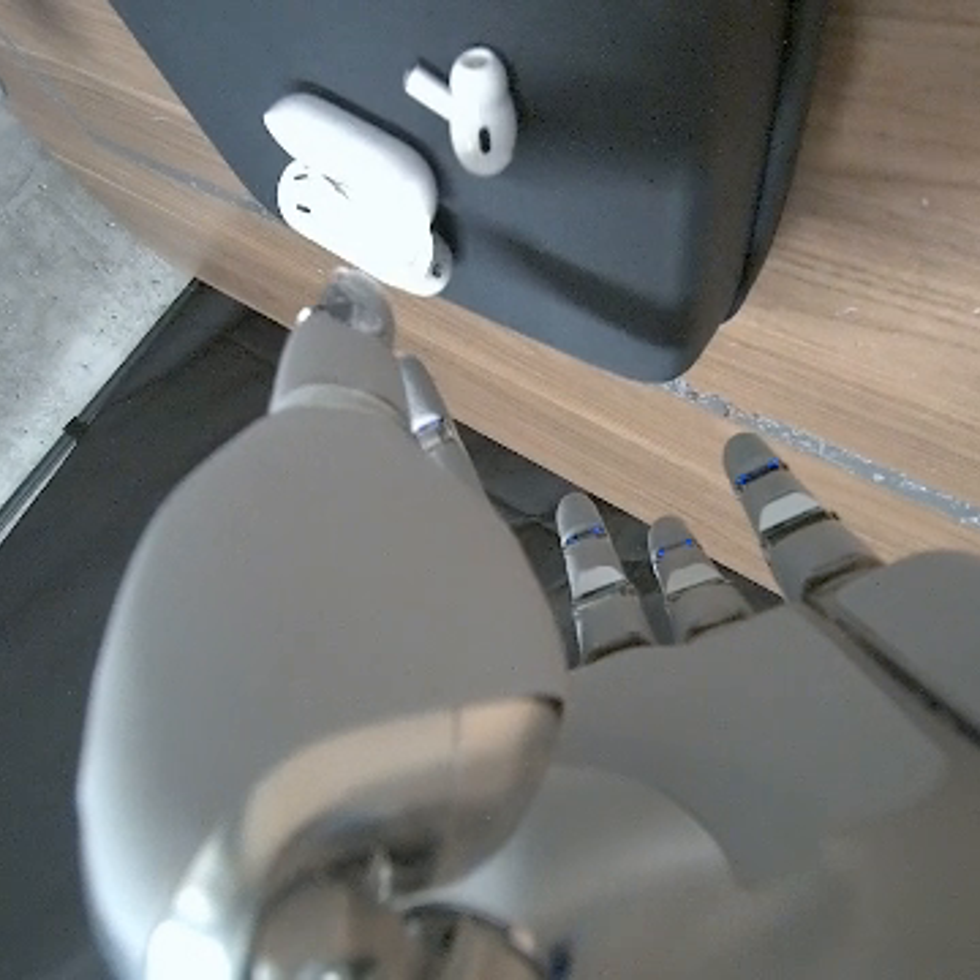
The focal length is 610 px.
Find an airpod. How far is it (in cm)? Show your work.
Pixel: (466, 99)
Edges: (449, 125), (508, 81)
Apparent size = sqrt((508 - 449)^2 + (125 - 81)^2) = 74 px
True size: about 1.9 cm
Distance = focal length * true size / apparent size = 610 * 1.9 / 74 = 15.7 cm
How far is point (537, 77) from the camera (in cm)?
13.5
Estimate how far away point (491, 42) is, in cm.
13.4
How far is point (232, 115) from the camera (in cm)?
22.9
